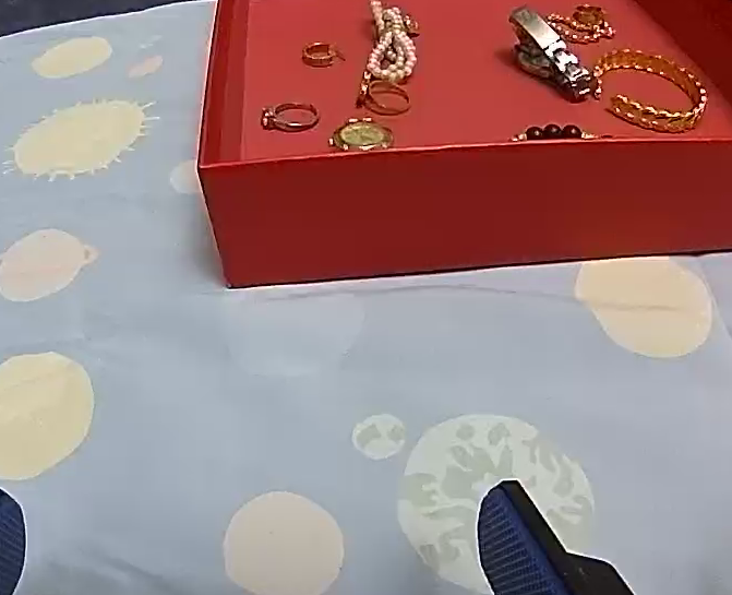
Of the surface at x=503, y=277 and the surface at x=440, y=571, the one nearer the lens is the surface at x=440, y=571.
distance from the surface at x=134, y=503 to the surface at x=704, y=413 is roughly 6.4 inches
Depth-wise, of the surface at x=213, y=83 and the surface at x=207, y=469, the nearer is the surface at x=207, y=469.
